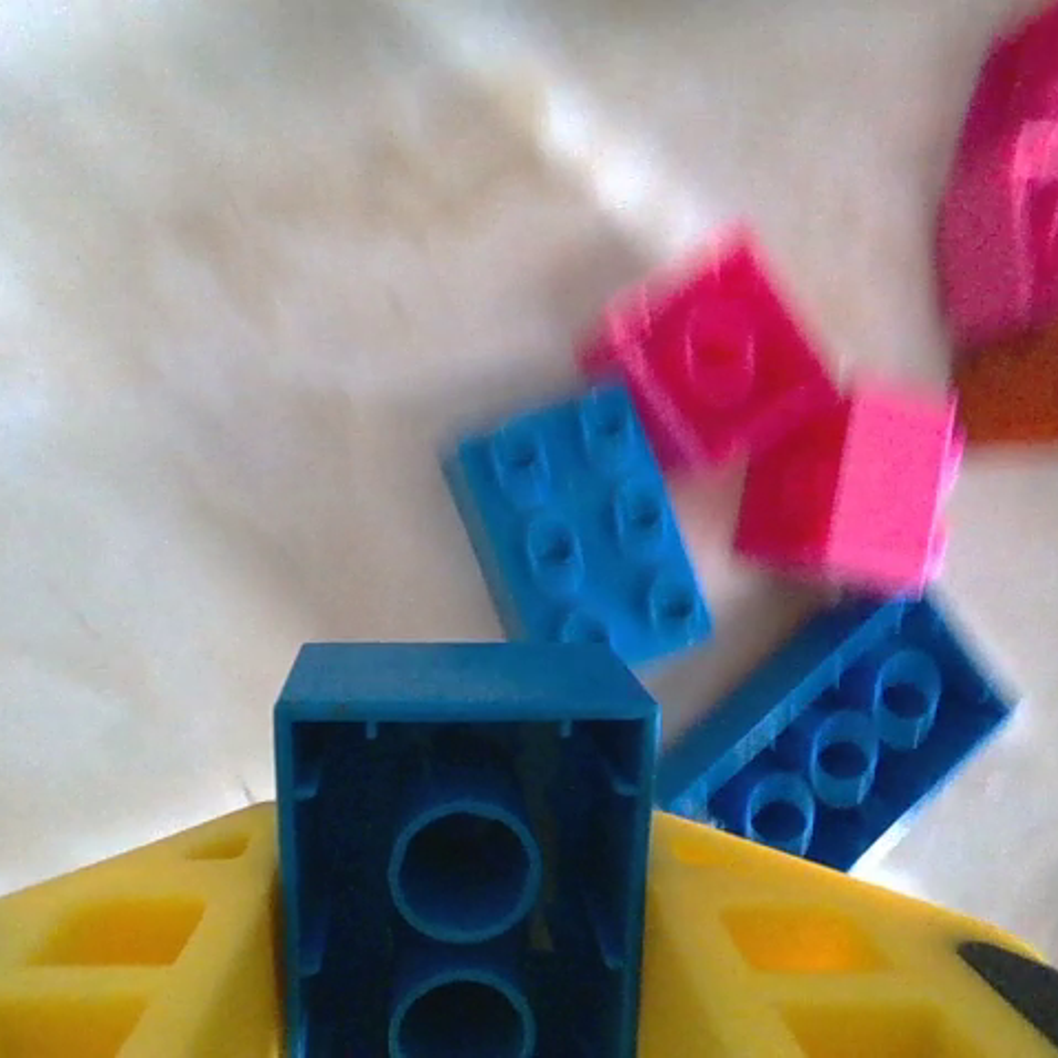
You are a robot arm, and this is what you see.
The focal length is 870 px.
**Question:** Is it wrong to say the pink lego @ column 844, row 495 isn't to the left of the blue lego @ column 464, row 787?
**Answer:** no

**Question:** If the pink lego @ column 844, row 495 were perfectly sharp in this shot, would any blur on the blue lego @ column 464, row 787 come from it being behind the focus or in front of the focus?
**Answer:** in front of the focus

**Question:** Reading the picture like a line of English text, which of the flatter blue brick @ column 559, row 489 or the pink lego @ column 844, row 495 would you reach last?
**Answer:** the pink lego

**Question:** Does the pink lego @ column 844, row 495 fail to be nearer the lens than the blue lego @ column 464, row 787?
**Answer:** yes

